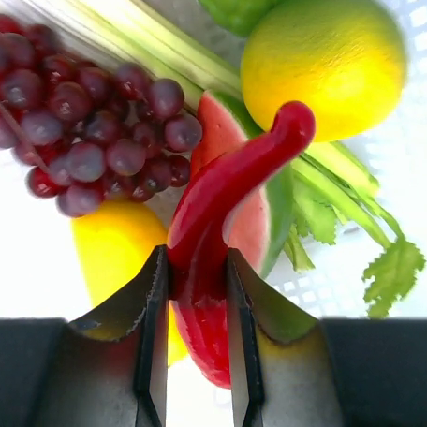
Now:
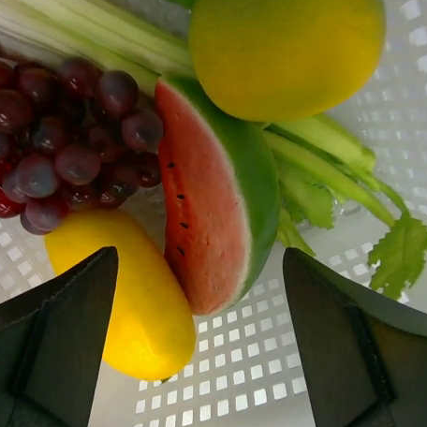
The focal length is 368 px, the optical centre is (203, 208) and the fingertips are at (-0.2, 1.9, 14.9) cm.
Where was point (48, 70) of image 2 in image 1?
[104, 71]
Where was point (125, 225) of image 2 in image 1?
[149, 219]
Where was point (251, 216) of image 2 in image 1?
[272, 222]
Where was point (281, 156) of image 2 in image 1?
[297, 175]
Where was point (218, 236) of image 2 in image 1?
[238, 237]
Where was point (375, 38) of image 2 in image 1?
[399, 84]
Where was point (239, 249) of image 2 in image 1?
[256, 250]
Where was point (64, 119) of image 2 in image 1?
[116, 115]
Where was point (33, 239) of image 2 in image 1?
[57, 221]
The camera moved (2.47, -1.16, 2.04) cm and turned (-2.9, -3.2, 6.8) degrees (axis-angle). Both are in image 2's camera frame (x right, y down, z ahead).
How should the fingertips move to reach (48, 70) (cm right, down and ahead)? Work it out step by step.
Same point in image 1: (104, 71)
Lens distortion: small
With the camera's turn undone = (104, 71) rotated by (2.9, 3.2, -6.8) degrees = (107, 63)
Parallax in x = 107 - 48 = 59 px
Pixels from centre = 107 - 203 = -96 px
Depth = (focal length * move right - pixels from centre * move ahead) / parallax = (368 * 2.47 - (-96) * 2.04) / 59 = (908.96 - (-195.84)) / 59 = 1104.8 / 59 = 18.7 cm
Right of the camera = (x - centre x) * depth / focal length = (48 - 203) * 18.7 / 368 = -7.9 cm
Down from the camera = (y - centre y) * depth / focal length = (70 - 208) * 18.7 / 368 = -7.0 cm
From the fingertips = (right, down, depth) - fingertips = (-7.9, -7.0, 18.7) - (-0.2, 1.9, 14.9) = (-7.7, -8.9, 3.8) cm
Would the fingertips close on that exact spot? no
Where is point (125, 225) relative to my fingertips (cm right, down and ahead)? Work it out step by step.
Same point in image 1: (149, 219)
Lens distortion: small
With the camera's turn undone = (149, 219) rotated by (2.9, 3.2, -6.8) degrees = (170, 205)
Parallax in x = 170 - 125 = 45 px
Pixels from centre = 170 - 203 = -33 px
Depth = (focal length * move right - pixels from centre * move ahead) / parallax = (368 * 2.47 - (-33) * 2.04) / 45 = (908.96 - (-67.32)) / 45 = 976.28 / 45 = 21.7 cm
Right of the camera = (x - centre x) * depth / focal length = (125 - 203) * 21.7 / 368 = -4.6 cm
Down from the camera = (y - centre y) * depth / focal length = (225 - 208) * 21.7 / 368 = 1.0 cm
From the fingertips = (right, down, depth) - fingertips = (-4.6, 1.0, 21.7) - (-0.2, 1.9, 14.9) = (-4.4, -0.9, 6.8) cm
Would the fingertips close on that exact spot? no
